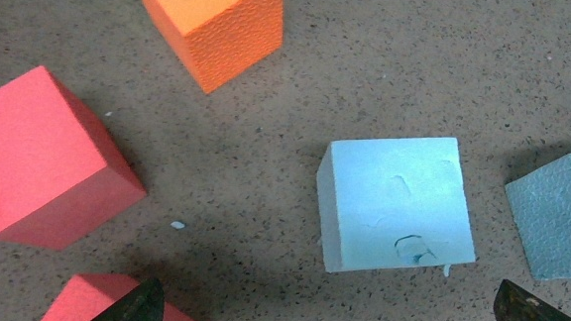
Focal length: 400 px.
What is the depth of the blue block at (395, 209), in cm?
18.6
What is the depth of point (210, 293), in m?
0.221
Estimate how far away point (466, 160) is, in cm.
24.4
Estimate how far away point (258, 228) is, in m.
0.230
